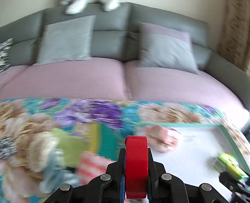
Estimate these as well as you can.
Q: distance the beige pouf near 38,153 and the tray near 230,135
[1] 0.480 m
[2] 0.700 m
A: 1
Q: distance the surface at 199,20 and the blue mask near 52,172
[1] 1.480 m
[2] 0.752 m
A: 1
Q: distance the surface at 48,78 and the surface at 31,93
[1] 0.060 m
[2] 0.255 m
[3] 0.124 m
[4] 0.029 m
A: 3
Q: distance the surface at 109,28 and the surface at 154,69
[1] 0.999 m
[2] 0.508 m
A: 2
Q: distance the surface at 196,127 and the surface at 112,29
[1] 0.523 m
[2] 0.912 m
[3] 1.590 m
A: 2
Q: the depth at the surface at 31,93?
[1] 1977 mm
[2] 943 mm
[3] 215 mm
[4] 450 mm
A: 4
